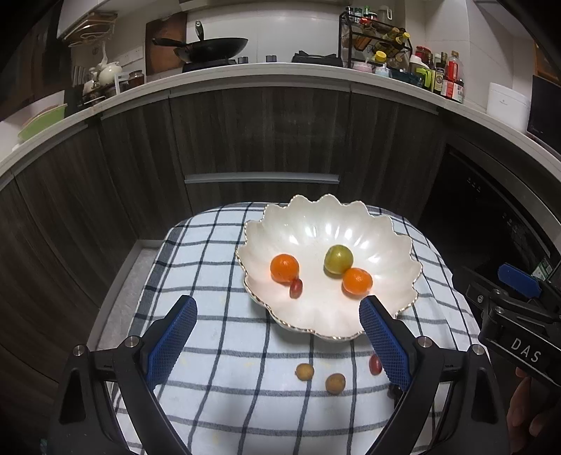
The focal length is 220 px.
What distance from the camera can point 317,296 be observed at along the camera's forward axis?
0.314 m

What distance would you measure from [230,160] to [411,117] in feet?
2.161

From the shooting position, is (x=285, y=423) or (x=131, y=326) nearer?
(x=285, y=423)

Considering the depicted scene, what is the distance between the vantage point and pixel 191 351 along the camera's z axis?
0.247m

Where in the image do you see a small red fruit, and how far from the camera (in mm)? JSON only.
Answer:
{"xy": [296, 288], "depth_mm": 307}

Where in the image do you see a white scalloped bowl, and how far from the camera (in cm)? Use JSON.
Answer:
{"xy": [382, 241], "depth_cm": 35.8}

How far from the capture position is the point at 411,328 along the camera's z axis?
0.263 meters

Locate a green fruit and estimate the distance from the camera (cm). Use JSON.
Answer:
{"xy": [338, 259], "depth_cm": 31.8}

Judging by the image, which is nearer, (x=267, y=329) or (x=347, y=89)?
(x=267, y=329)

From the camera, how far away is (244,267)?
11.32 inches

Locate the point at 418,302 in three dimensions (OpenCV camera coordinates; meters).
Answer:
(0.236, 0.107, 0.295)

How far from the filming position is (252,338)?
10.63 inches

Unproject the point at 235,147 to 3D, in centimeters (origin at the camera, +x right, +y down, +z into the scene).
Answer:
(-14.5, -30.6, 67.2)

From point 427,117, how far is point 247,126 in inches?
25.07

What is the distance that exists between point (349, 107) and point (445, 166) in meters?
0.415

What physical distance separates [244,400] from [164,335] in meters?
0.203

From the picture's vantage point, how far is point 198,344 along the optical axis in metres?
0.256

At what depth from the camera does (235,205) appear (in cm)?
49.7

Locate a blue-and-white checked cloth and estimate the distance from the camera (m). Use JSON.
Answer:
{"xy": [210, 266], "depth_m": 0.359}

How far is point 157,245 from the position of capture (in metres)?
0.995
